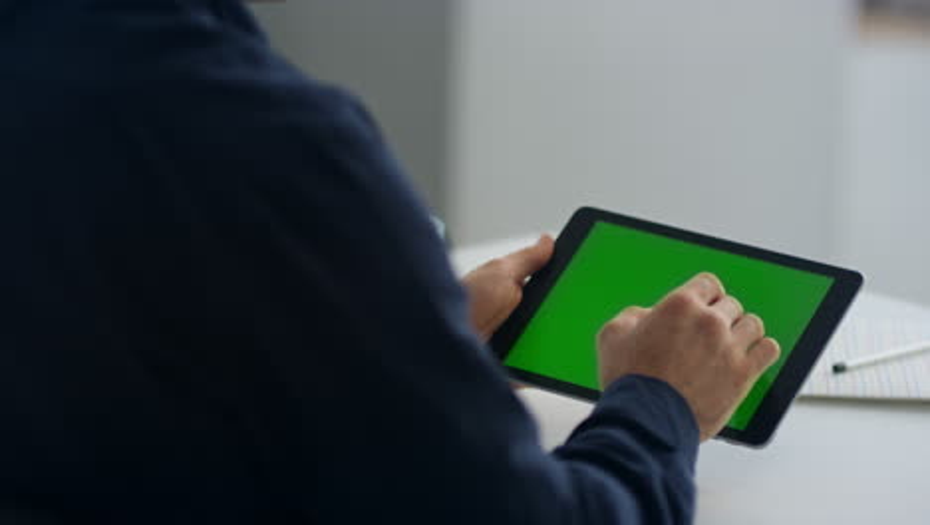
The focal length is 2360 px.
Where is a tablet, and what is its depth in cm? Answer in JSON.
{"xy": [642, 279], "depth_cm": 193.8}
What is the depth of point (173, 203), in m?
1.466
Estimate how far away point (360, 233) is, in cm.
148.3
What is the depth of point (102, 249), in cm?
147.2
